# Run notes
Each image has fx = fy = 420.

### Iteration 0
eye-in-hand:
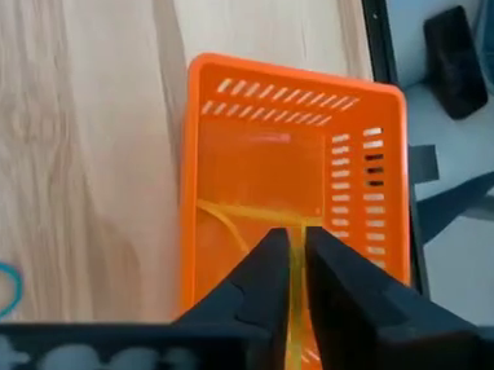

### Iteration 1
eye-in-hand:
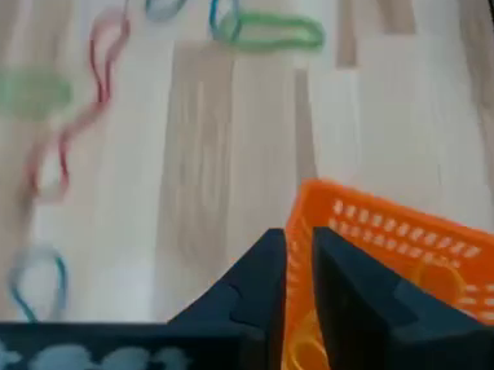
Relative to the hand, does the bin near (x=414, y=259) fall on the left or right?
right
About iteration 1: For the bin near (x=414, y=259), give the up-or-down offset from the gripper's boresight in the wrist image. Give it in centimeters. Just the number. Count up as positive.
-7.1
